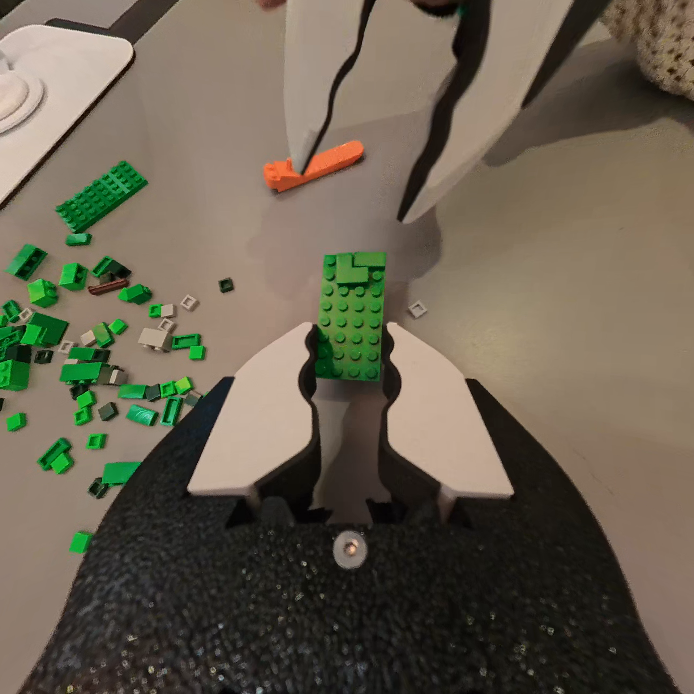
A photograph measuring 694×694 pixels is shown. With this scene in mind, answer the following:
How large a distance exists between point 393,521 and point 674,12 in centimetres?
29.8

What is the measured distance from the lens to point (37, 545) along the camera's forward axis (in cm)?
14.9

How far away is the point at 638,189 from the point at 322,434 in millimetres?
244

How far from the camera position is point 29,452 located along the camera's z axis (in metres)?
0.17

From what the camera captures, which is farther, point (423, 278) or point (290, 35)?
point (423, 278)

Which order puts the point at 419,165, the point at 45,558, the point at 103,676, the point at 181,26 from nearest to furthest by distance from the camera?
the point at 103,676
the point at 419,165
the point at 45,558
the point at 181,26

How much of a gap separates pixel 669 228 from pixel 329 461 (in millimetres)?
238

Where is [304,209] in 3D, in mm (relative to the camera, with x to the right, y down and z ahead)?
(-29, -95, 202)

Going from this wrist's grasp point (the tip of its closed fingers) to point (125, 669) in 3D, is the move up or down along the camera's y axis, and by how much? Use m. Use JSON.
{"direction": "down", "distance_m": 0.051}

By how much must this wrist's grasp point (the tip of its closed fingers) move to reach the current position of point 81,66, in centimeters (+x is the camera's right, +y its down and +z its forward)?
(-25.1, -25.5, 13.0)

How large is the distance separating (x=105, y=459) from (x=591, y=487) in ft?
0.81

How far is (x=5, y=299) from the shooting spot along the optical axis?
201 mm

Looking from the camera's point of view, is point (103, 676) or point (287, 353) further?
point (287, 353)

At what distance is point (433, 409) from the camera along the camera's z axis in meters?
0.08

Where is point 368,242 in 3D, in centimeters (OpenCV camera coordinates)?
(1.4, -6.8, 18.9)

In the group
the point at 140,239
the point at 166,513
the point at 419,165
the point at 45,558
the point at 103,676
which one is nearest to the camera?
the point at 103,676

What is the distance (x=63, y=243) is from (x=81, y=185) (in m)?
0.06

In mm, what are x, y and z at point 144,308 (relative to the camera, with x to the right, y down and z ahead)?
(-132, -25, 189)

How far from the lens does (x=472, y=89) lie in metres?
0.10

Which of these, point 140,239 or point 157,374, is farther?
point 140,239

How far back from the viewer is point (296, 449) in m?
0.07

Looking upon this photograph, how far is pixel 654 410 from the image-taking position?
0.467 feet

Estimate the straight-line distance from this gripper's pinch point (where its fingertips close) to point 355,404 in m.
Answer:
0.04

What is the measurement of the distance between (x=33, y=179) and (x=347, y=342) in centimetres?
30.4

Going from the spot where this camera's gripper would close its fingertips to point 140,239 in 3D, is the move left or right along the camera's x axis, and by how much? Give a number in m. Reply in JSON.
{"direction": "left", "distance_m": 0.148}

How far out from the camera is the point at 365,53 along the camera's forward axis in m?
0.25

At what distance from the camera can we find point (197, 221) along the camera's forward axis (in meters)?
0.21
